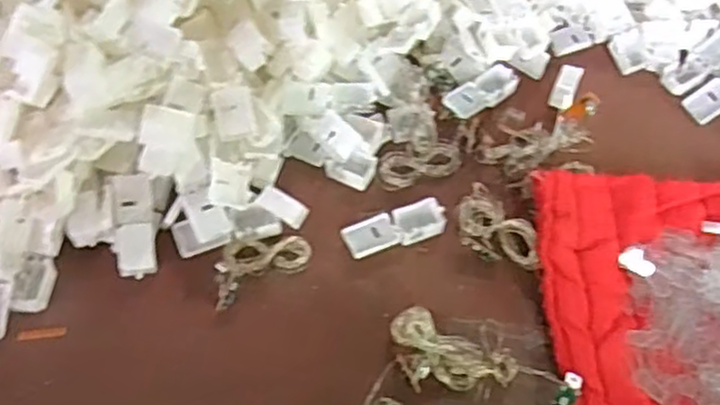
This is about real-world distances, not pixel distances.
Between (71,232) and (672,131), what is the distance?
14.39 inches

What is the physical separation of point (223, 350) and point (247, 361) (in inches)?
0.56

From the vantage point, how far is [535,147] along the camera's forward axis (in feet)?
1.351

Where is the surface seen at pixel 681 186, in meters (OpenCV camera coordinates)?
(0.189, -0.009, 0.412)

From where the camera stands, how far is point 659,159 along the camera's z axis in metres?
0.430

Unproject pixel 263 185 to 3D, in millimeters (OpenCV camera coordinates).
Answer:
(-53, -9, 385)

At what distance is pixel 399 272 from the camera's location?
377 mm

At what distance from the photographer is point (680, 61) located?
468 millimetres

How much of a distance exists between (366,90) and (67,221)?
182 millimetres

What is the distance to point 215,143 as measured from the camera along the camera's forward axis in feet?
1.250

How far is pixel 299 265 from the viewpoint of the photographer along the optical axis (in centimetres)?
37.5

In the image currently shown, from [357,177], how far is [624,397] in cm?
18.1

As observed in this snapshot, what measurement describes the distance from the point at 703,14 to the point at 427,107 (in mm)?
217

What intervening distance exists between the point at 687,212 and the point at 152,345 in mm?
306

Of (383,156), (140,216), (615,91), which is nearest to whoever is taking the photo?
(140,216)

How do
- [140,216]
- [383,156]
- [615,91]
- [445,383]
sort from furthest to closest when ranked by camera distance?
[615,91]
[383,156]
[140,216]
[445,383]

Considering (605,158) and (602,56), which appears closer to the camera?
(605,158)

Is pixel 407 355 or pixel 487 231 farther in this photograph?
pixel 487 231

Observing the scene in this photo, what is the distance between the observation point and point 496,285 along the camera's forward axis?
0.377 meters

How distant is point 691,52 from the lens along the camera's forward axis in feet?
1.537

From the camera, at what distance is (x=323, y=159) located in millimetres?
408

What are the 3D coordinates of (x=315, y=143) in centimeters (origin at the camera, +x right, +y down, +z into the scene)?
(-2.7, -3.5, 41.5)

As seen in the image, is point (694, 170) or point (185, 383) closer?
point (185, 383)
